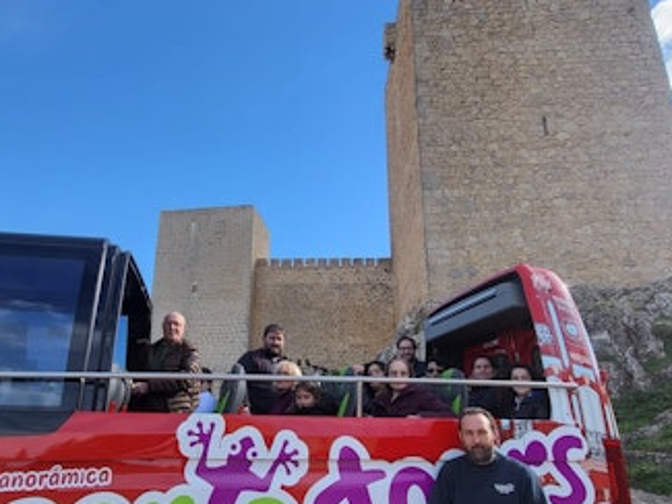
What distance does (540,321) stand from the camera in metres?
3.17

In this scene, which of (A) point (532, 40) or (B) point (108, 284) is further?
(A) point (532, 40)

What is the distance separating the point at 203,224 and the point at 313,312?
341 inches

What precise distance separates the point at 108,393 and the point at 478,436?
5.61 feet

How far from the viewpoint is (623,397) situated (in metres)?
12.6

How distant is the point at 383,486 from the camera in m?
2.63

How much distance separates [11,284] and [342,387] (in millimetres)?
1769

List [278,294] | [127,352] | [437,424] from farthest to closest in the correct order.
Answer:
1. [278,294]
2. [127,352]
3. [437,424]

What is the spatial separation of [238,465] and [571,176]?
69.8 feet

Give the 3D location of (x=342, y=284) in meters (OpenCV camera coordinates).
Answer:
(0.28, 1.92, 32.50)

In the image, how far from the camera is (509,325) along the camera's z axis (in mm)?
4343

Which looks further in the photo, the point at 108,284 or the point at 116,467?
the point at 108,284

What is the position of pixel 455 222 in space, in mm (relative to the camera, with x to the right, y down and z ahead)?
(4310, -1015, 21256)

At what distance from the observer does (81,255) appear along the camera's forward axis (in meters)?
2.82

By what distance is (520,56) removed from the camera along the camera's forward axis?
75.4 feet

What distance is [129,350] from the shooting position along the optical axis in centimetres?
401

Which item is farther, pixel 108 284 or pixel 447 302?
pixel 447 302

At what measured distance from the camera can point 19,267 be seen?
8.81 feet

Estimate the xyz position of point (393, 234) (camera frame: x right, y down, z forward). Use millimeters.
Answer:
(2998, -833, 30705)

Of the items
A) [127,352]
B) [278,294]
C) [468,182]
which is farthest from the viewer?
[278,294]

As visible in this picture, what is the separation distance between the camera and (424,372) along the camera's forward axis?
14.8 ft

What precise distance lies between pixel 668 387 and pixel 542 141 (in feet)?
38.7

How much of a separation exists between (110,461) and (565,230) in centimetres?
2069
